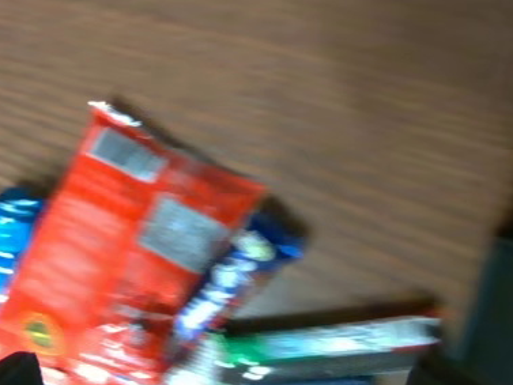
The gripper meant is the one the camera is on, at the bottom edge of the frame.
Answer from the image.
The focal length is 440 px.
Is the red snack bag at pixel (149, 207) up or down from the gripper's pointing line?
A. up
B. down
B.
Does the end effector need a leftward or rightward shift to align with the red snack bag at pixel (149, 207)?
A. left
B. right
A.
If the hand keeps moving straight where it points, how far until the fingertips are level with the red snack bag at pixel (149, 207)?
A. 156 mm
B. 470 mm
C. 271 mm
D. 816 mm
A.
